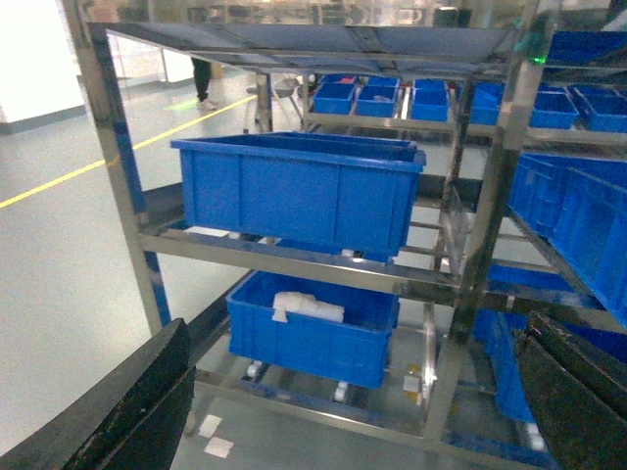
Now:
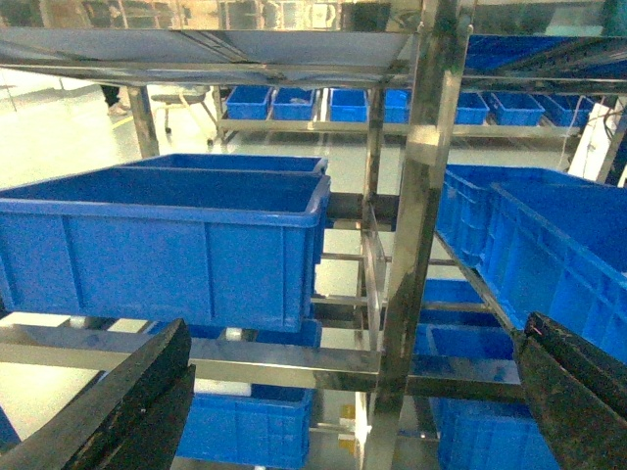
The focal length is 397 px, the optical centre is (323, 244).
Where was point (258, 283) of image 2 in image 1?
[371, 214]
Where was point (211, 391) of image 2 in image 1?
[310, 314]
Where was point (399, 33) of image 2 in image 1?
[502, 29]
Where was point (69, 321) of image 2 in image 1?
[229, 235]
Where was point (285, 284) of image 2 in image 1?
[392, 217]
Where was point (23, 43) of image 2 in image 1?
[233, 35]
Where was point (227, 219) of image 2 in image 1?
[357, 163]
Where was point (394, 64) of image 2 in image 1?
[493, 54]
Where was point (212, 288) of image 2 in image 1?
[336, 216]
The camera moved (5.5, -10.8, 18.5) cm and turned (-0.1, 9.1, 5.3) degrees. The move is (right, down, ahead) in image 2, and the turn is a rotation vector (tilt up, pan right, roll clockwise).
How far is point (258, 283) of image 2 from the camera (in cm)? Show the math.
Same point in image 1: (371, 214)
Lens distortion: small
Without the rotation = (371, 214) rotated by (0.1, -9.1, -5.3) degrees = (305, 212)
Shift in y = 212 - 283 = -71 px
Pixels from centre = 212 - 244 = -32 px
Depth = (focal length × move down - pixels from centre × move ahead) / shift = (397 × (-10.8) - (-32) × 18.5) / (-71) = (-4287.6 - (-592)) / (-71) = -3695.6 / (-71) = 52.1 cm
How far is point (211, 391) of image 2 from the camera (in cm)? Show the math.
Same point in image 1: (310, 314)
Lens distortion: small
Without the rotation = (310, 314) rotated by (0.1, -9.1, -5.3) degrees = (253, 318)
Shift in y = 318 - 391 = -73 px
Pixels from centre = 318 - 244 = 74 px
Depth = (focal length × move down - pixels from centre × move ahead) / shift = (397 × (-10.8) - 74 × 18.5) / (-73) = (-4287.6 - 1369) / (-73) = -5656.6 / (-73) = 77.5 cm
